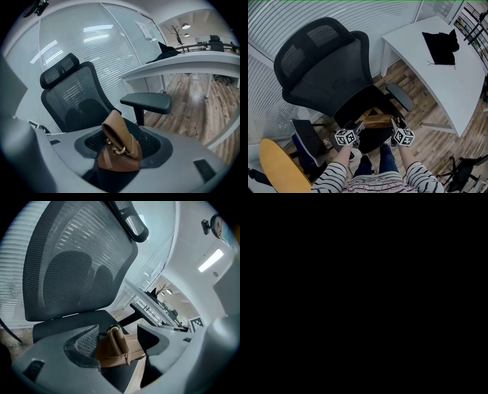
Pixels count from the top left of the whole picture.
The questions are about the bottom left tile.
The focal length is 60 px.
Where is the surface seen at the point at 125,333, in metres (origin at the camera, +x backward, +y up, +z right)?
(-0.368, -0.261, 0.042)

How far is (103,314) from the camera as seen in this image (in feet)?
1.38

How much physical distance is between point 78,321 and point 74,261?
11.20 inches

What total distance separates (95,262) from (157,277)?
10.728 ft

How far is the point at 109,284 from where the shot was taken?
1.056 feet

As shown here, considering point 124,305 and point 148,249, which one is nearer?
point 148,249

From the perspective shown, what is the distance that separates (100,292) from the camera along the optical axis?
0.990 ft

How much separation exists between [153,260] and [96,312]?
1.26 metres

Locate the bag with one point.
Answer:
(120, 349)

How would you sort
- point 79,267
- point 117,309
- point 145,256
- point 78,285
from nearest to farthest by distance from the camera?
point 79,267 → point 78,285 → point 145,256 → point 117,309

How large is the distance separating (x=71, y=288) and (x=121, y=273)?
1.009 ft

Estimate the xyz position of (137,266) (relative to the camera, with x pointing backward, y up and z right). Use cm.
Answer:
(-71.1, 43.7, 24.8)

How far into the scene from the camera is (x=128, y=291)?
1.17 m

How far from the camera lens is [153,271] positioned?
52.37 inches

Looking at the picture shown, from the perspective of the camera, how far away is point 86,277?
20.1cm

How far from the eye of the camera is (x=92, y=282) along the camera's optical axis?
233 mm

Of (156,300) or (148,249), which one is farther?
(156,300)

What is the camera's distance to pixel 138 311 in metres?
0.37
